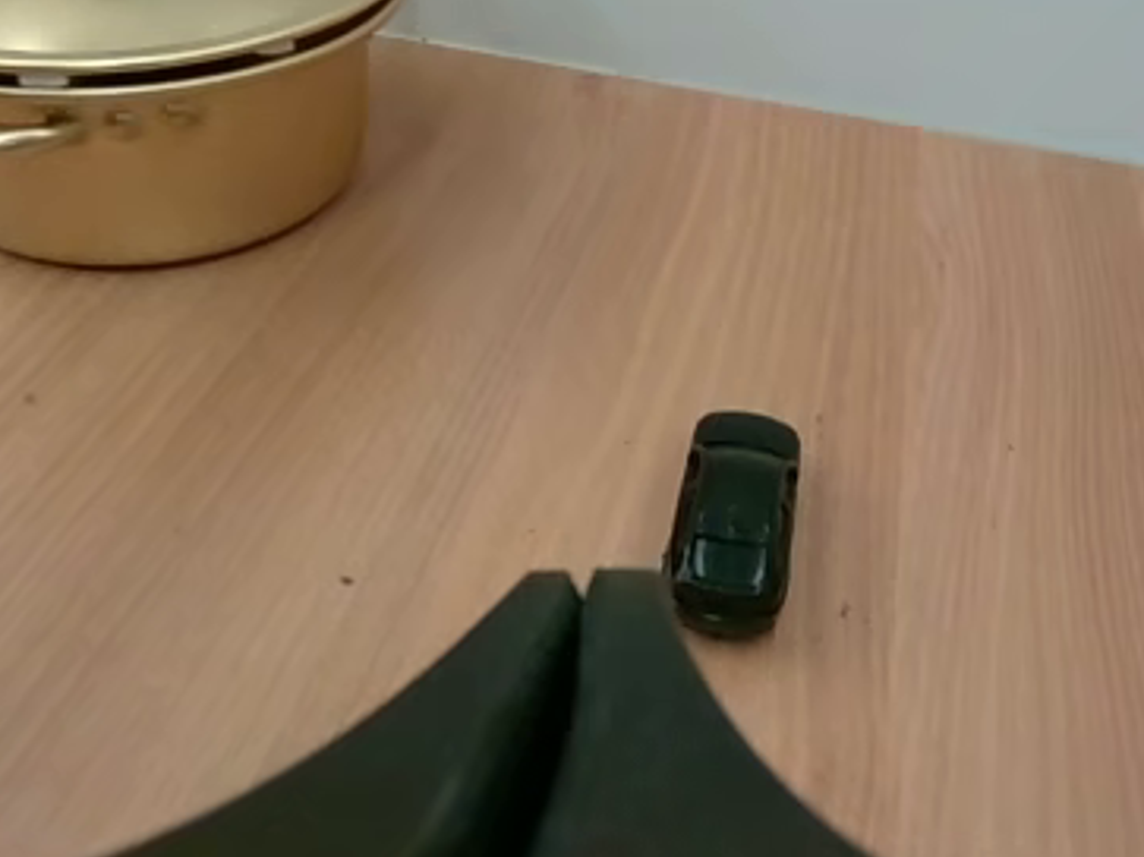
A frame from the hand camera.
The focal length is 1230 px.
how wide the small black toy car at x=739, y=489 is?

approximately 26 millimetres

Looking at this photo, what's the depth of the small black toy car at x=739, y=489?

approximately 277 millimetres

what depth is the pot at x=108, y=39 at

approximately 309 millimetres

